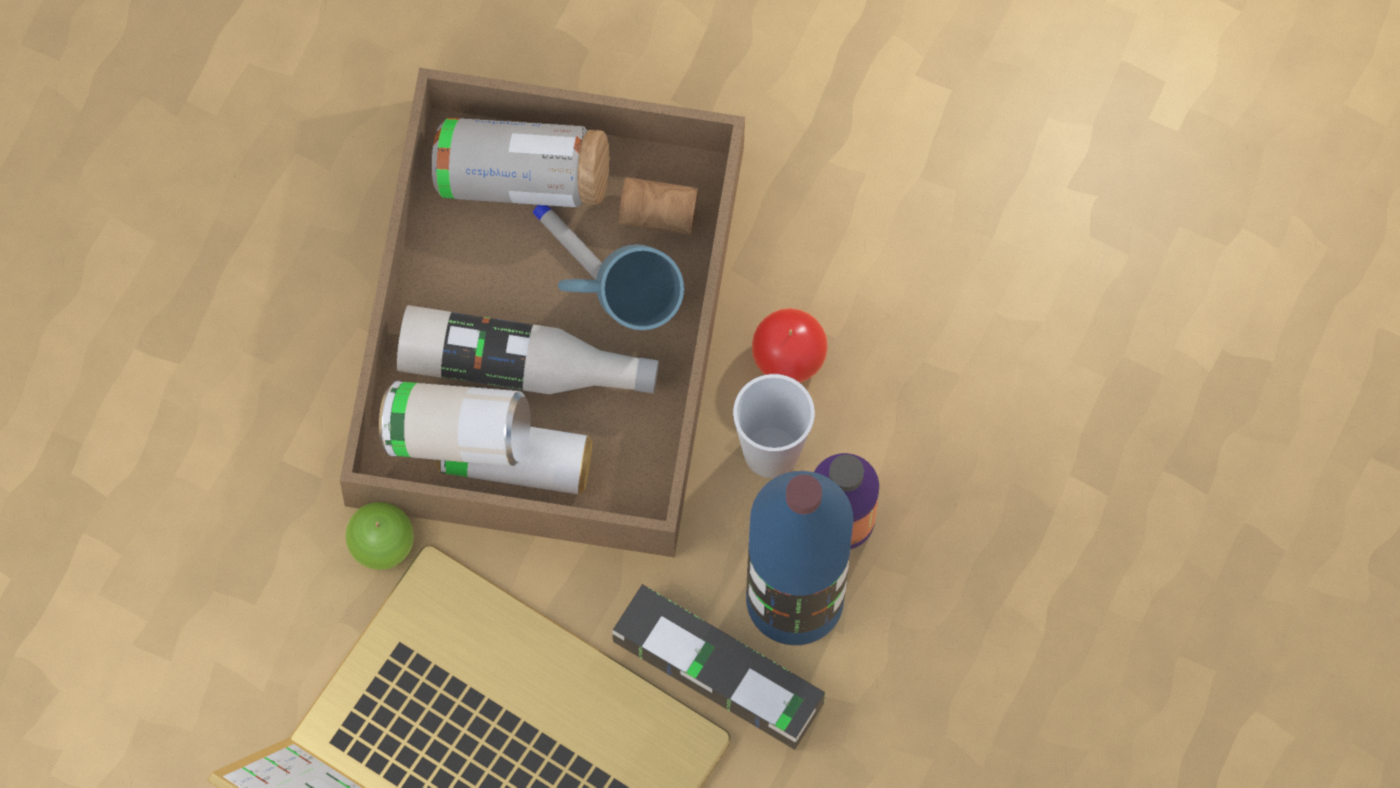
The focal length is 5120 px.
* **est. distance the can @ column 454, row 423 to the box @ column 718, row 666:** 1.0ft
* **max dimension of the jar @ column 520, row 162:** 0.5ft
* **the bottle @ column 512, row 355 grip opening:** 0.2ft
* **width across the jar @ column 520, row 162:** 0.2ft
